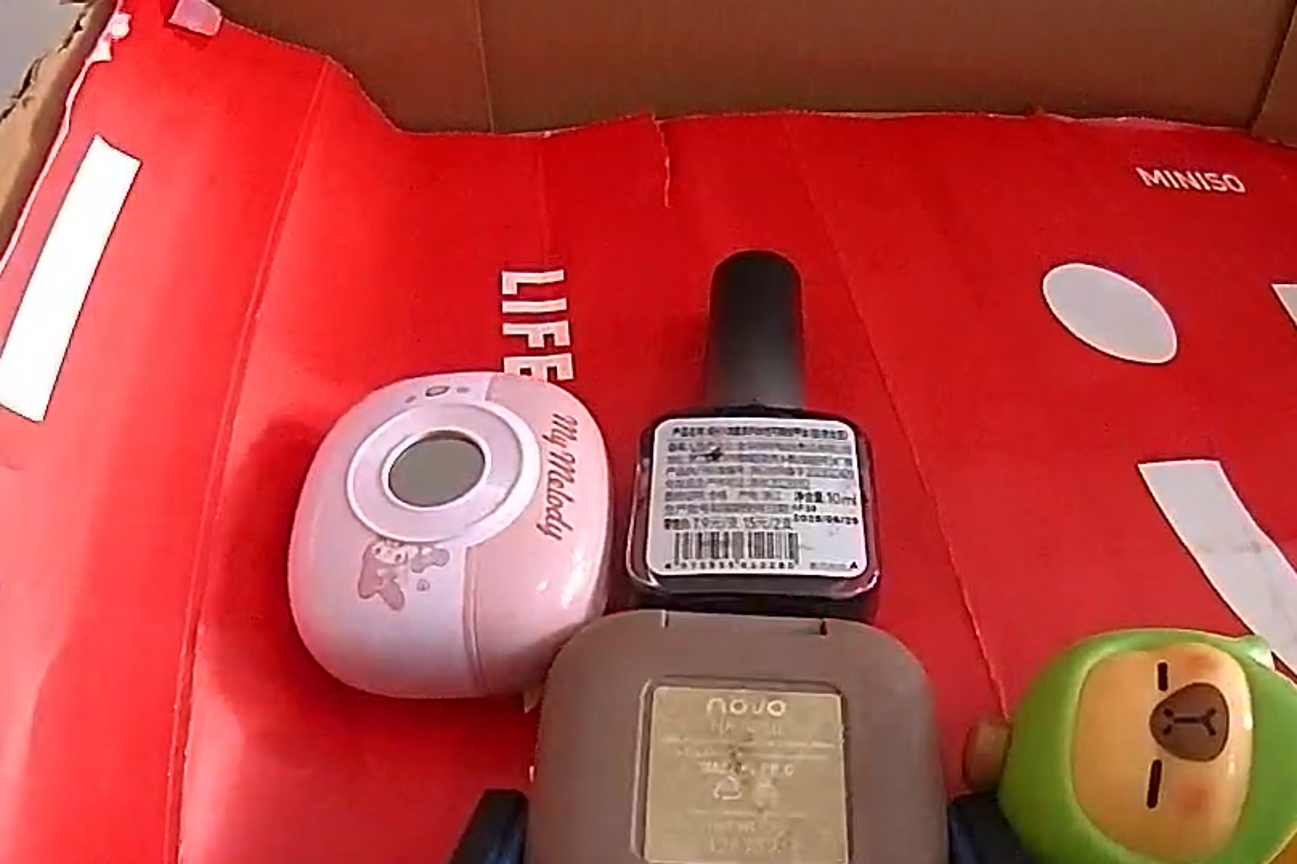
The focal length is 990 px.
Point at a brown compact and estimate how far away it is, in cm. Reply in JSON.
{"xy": [737, 800], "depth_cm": 10.9}
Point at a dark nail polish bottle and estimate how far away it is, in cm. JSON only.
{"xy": [755, 495], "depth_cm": 13.6}
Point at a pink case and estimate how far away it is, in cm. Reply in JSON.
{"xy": [451, 596], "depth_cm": 12.1}
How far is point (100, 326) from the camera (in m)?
0.132
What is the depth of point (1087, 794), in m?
0.104
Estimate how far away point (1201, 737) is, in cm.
10.2
